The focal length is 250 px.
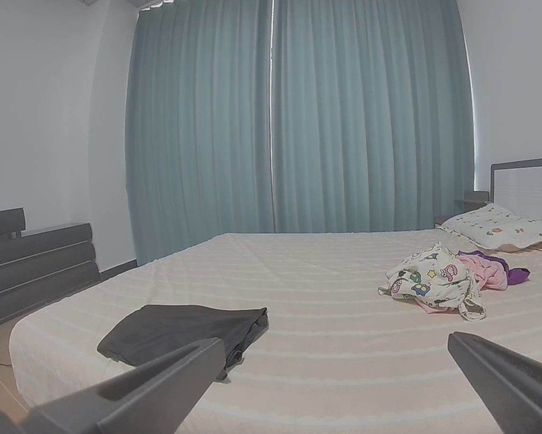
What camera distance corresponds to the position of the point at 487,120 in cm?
127.5

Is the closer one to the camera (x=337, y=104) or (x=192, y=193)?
(x=337, y=104)

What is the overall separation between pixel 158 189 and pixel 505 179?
9.543ft

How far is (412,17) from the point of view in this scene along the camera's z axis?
149.9 centimetres

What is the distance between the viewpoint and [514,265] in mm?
617

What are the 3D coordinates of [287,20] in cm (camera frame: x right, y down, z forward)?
(5.7, -172.0, 183.2)

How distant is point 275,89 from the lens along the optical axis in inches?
76.29

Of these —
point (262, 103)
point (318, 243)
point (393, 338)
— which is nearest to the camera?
point (393, 338)

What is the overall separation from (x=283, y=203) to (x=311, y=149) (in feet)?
1.64

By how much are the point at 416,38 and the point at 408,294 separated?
2114 mm

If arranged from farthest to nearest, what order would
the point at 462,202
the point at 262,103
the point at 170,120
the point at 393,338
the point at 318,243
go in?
the point at 170,120, the point at 262,103, the point at 462,202, the point at 318,243, the point at 393,338

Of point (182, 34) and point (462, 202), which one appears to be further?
point (182, 34)

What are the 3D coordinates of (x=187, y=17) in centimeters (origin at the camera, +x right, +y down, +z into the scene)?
(-95.7, -200.2, 211.8)

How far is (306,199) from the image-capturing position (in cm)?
199.6

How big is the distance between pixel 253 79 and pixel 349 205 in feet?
4.43

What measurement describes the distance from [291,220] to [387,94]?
130.0 cm

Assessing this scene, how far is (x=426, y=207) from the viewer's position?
5.623 ft

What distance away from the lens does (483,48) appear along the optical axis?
1143mm

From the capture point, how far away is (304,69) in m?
1.85

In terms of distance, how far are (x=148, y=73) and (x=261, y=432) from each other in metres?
2.98

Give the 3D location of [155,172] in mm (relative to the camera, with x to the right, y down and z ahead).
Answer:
(-1168, -434, 2418)

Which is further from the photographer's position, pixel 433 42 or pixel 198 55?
pixel 198 55

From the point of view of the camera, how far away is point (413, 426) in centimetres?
23.5
